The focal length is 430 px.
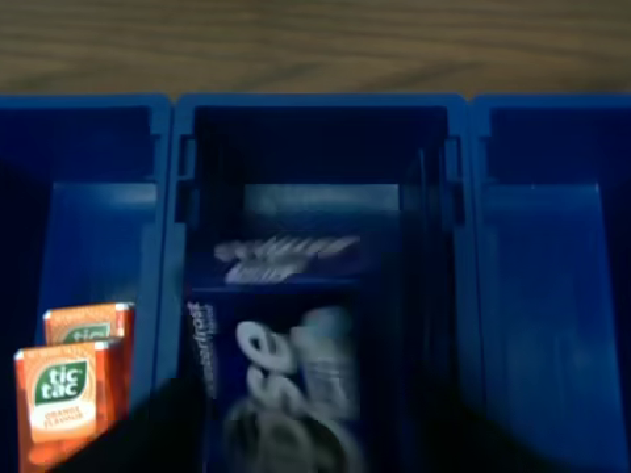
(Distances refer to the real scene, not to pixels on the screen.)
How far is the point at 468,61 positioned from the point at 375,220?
0.350 ft

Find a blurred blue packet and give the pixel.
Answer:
[285, 375]

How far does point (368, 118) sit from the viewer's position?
15.4 centimetres

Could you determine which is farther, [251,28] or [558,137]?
[251,28]

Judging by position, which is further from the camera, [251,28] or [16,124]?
[251,28]

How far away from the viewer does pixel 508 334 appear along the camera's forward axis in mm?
206

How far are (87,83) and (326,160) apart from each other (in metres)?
0.150

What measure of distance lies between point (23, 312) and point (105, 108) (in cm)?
11.0

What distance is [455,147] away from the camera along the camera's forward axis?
0.144 metres

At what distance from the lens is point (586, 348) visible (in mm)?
203

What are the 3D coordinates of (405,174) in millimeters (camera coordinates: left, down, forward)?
(-42, -29, 203)

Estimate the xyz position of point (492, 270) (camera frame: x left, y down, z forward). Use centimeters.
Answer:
(-5.5, 1.1, 13.4)

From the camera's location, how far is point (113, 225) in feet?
0.705

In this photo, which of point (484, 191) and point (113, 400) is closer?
point (484, 191)

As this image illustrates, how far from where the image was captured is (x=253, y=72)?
23.8 cm

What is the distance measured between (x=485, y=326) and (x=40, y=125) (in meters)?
0.170

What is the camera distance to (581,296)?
20.8cm

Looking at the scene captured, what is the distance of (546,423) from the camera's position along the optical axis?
198mm
